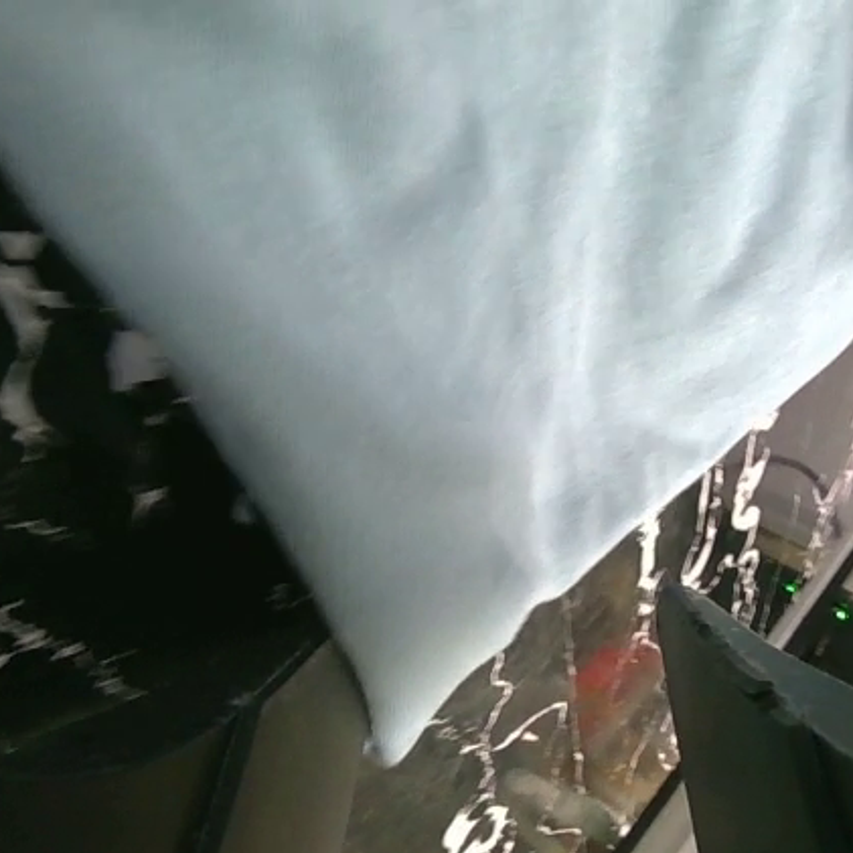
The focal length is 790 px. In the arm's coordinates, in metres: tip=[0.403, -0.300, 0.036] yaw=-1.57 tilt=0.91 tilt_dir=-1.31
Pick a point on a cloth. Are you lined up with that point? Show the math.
Cloth: pixel (483, 264)
Spot straight below the gripper: (475, 573)
Offset right in the picture ~ 0.011 m
Offset up in the picture ~ 0.058 m
Picture right, in the arm's axes = (cos(yaw), sin(yaw)) = (cos(-1.57), sin(-1.57)) = (0.001, -1.000)
Picture up, in the arm's axes = (-sin(yaw), cos(yaw)) = (1.000, 0.001)
Move = offset right * picture right + offset up * picture up = 0.011 * (0.001, -1.000) + 0.058 * (1.000, 0.001) = (0.058, -0.011) m
Target = tip + move = (0.403, -0.300) + (0.058, -0.011) = (0.461, -0.311) m
Length of the move = sqrt(0.058**2 + (-0.011)**2) = 0.059 m
Lined up (within 0.02 m)? 0.059 >= 0.02, so no
